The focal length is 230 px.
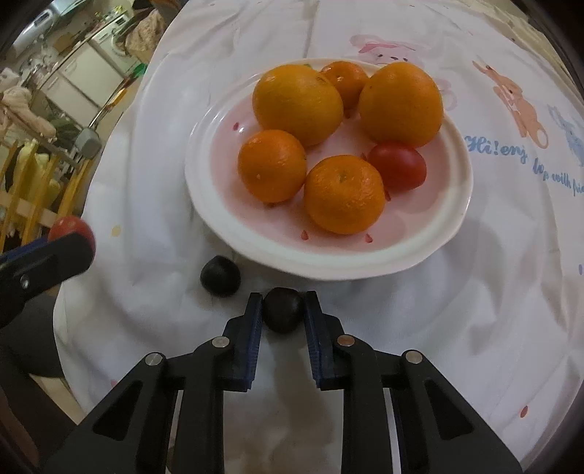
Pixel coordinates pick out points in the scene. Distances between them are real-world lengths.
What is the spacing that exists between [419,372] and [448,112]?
196mm

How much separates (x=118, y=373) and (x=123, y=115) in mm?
273

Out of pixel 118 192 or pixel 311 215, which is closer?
pixel 311 215

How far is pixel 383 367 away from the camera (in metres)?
0.066

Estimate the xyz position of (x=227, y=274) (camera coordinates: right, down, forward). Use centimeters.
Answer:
(-3.1, 1.8, 12.1)

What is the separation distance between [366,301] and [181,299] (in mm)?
111

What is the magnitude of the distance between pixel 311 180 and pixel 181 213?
0.307 feet

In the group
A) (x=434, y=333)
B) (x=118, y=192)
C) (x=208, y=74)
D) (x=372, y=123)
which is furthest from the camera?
(x=208, y=74)

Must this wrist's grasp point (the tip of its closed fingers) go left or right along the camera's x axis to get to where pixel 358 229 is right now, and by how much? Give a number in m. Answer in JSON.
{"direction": "right", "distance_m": 0.037}

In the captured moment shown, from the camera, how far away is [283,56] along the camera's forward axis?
0.180 metres

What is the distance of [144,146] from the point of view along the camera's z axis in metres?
0.159

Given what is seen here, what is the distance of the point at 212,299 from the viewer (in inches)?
5.08

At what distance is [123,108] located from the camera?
1.258 m

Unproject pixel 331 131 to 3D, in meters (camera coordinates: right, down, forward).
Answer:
(0.031, -0.072, 0.131)

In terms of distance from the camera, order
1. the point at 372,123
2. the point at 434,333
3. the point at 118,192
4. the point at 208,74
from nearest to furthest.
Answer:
the point at 434,333 < the point at 372,123 < the point at 118,192 < the point at 208,74

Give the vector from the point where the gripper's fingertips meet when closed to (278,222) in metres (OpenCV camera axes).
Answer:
(-0.004, -0.048, 0.003)

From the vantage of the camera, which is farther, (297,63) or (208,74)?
(208,74)

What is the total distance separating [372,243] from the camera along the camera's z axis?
11.3cm

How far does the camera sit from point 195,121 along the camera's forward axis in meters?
0.169

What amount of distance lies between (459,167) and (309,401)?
168mm

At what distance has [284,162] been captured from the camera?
0.112m

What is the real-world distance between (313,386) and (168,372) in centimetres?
7.7

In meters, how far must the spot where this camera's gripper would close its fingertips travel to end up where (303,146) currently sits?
0.099

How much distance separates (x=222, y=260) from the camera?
124 millimetres

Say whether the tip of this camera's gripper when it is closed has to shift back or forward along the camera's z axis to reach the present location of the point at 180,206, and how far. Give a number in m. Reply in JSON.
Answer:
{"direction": "forward", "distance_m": 0.019}

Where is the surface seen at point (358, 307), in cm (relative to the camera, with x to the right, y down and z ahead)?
(4.0, 3.5, 11.2)

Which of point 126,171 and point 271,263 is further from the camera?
point 126,171
